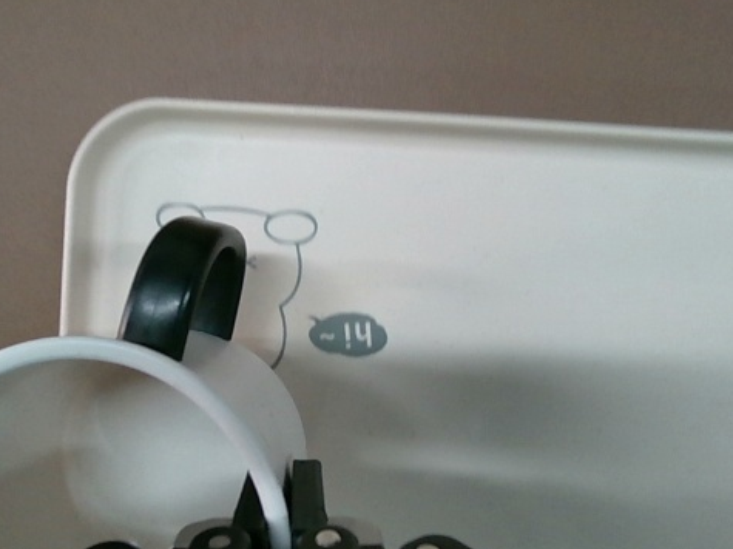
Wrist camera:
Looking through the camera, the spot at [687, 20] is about 0.22 m away.
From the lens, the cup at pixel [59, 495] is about 0.17 m away.
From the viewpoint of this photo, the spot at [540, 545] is 0.23 m away.
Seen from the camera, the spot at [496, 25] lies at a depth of 0.22 m.
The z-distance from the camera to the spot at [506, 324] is 0.22 m.
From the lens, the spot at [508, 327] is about 0.22 m away.
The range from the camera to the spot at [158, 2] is 0.22 m.
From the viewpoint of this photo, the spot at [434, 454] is 0.22 m away.
